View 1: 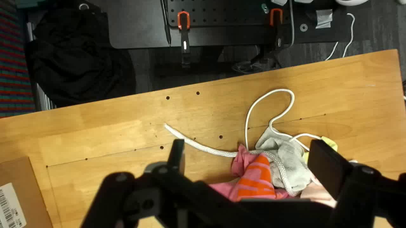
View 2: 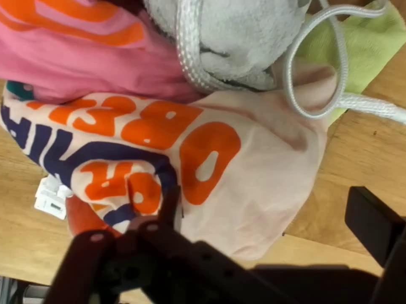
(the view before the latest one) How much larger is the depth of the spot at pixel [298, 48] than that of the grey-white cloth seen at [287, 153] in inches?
36.0 in
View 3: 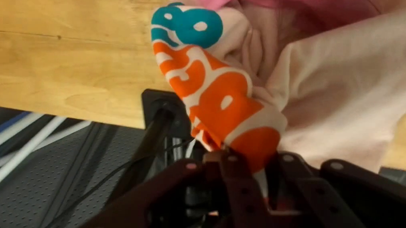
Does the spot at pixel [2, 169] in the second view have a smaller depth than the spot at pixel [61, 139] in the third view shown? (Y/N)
Y
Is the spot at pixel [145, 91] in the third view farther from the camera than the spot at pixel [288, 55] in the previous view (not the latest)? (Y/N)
Y
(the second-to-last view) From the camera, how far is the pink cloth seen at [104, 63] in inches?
7.3 in
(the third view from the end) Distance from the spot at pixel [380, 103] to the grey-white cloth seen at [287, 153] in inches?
12.7 in
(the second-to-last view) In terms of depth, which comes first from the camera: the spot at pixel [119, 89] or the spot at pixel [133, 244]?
the spot at pixel [133, 244]
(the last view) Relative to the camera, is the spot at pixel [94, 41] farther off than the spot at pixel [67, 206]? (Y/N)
N
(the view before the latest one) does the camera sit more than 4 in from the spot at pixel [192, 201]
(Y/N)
Y
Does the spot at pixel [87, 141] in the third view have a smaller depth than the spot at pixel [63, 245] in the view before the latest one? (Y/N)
N
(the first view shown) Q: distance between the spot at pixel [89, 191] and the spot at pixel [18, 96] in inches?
35.8 in
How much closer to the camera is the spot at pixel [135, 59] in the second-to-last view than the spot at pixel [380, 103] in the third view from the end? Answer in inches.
17.6 in
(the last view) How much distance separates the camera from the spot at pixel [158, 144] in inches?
14.2 in
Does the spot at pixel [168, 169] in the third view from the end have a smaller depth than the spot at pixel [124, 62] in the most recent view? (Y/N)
Y
